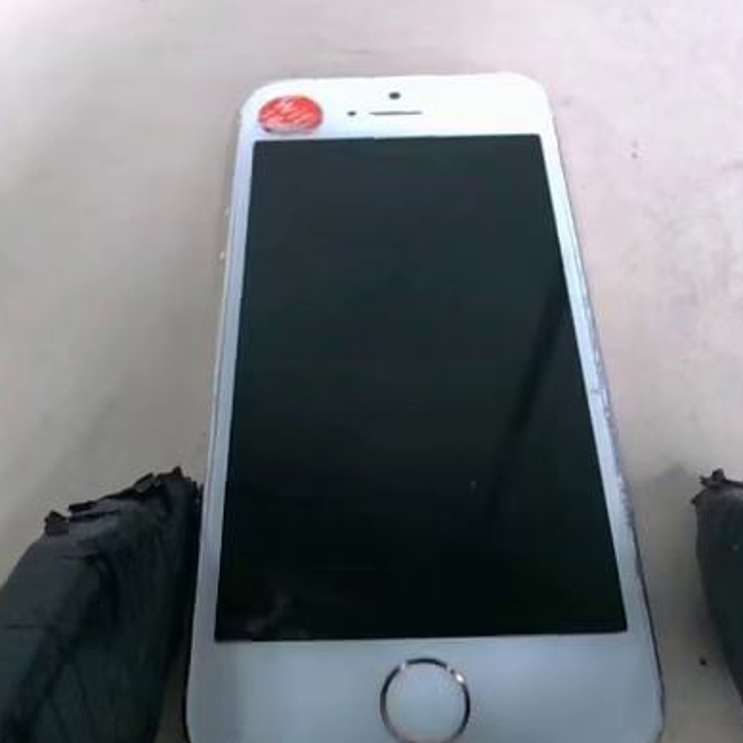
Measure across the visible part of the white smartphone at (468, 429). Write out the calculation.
Real size ≈ 5.5 cm
Edge pixels: (212, 435), (609, 426)
Size in pixels = sqrt((609 - 212)^2 + (435 - 426)^2) = 397 px
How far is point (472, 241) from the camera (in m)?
0.118
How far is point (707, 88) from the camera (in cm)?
15.0
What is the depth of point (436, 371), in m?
0.105
